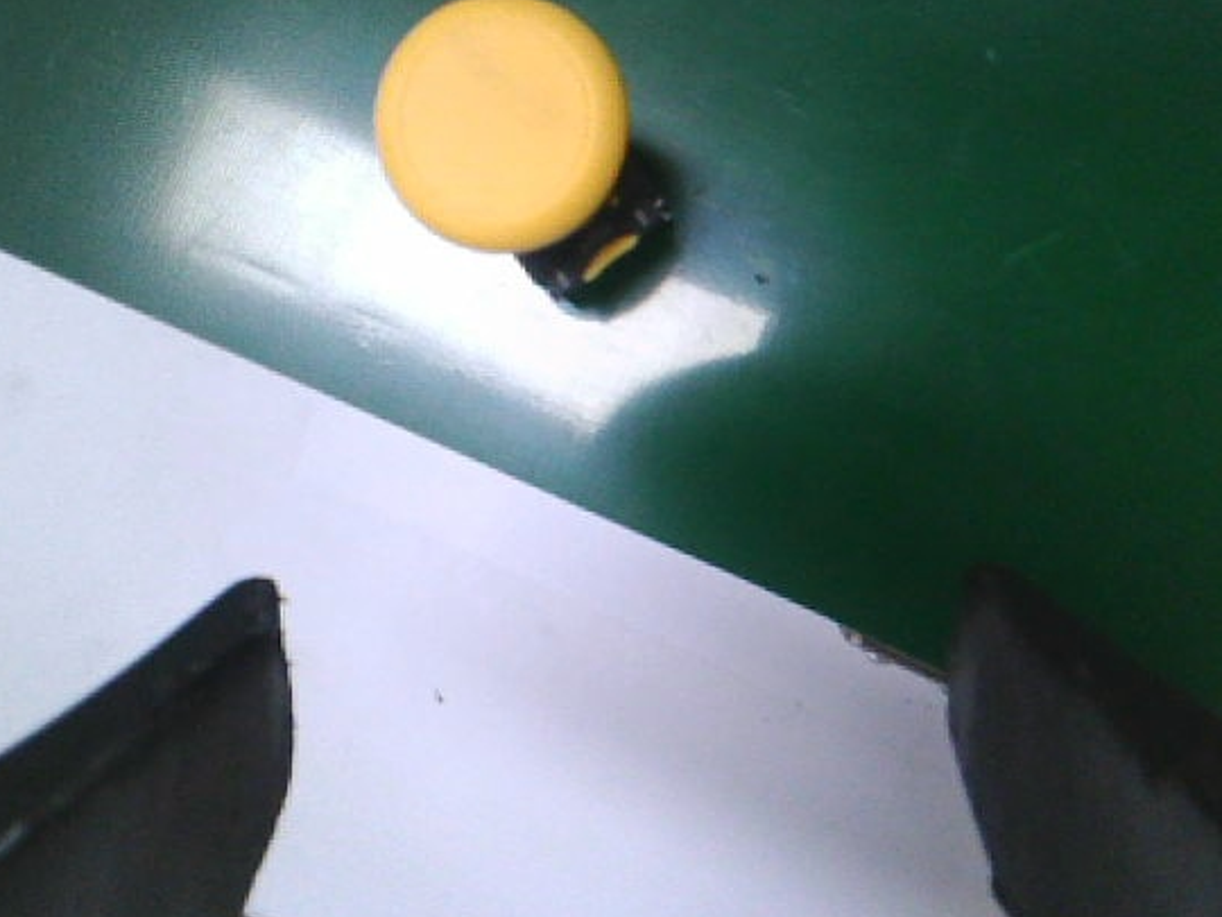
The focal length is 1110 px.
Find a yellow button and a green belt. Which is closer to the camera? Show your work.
Yellow button: pixel (505, 123), depth ≈ 16.1 cm
Green belt: pixel (987, 245), depth ≈ 22.9 cm
Depths: 16.1 < 22.9
Answer: yellow button
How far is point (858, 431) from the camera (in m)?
0.231
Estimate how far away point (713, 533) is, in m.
0.234
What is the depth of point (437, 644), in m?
0.310
